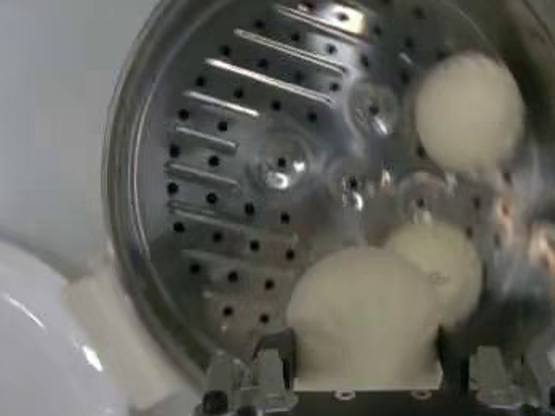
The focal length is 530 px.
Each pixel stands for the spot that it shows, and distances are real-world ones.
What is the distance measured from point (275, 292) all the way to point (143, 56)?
0.166 meters

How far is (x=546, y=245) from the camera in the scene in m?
0.343

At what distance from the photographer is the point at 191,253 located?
0.347 metres

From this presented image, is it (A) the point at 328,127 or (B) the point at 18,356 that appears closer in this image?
(A) the point at 328,127

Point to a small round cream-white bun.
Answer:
(363, 328)

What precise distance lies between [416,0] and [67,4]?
0.296 metres

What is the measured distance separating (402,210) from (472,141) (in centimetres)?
6.7

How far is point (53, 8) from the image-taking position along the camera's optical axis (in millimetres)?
471

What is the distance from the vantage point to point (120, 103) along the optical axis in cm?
27.2

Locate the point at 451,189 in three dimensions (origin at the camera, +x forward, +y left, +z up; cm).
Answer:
(36.1, -12.4, 1.3)

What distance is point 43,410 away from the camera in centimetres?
47.6

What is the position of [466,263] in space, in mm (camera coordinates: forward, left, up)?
(333, -124, -36)

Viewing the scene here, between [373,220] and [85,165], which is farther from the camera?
[85,165]

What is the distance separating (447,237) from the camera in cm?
34.2

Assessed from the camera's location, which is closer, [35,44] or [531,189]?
[531,189]

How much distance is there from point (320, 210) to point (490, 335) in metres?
0.140

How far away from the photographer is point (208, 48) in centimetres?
33.6

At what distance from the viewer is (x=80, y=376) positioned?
47.5 cm
